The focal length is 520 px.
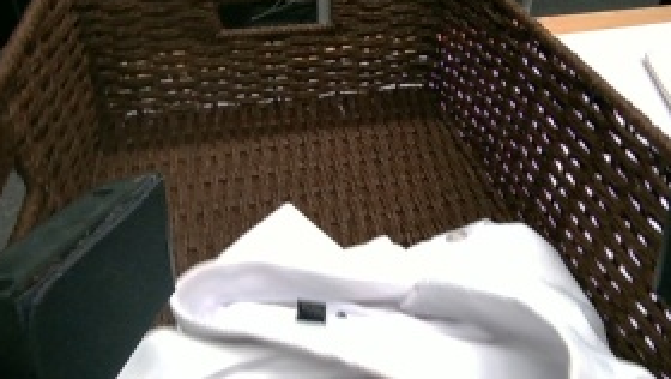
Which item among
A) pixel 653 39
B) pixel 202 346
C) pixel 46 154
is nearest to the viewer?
pixel 202 346

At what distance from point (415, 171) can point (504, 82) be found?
8.2cm

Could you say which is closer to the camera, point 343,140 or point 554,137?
point 554,137

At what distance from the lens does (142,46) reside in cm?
35.5

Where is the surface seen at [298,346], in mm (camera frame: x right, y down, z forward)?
(-13, 58, 195)

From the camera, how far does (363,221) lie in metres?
0.311

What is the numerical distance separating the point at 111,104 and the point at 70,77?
0.210 ft

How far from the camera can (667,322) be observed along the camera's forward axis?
197mm

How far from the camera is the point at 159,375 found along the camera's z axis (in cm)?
19.4

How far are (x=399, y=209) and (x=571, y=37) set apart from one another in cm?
33.5

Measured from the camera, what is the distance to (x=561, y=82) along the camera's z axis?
250mm

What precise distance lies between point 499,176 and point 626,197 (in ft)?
0.373

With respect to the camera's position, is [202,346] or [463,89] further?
[463,89]

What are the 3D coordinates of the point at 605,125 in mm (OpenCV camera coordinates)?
(120, -28, 223)

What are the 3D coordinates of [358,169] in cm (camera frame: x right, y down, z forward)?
(1.6, -1.4, 34.7)

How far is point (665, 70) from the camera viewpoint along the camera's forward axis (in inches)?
17.98

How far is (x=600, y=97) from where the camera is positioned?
0.737ft

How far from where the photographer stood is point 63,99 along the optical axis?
293 millimetres

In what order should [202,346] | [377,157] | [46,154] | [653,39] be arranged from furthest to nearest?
[653,39], [377,157], [46,154], [202,346]

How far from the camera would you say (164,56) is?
1.186ft

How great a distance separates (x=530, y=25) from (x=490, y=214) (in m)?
0.113

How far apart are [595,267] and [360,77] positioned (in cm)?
22.8

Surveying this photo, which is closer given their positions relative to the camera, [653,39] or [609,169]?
[609,169]
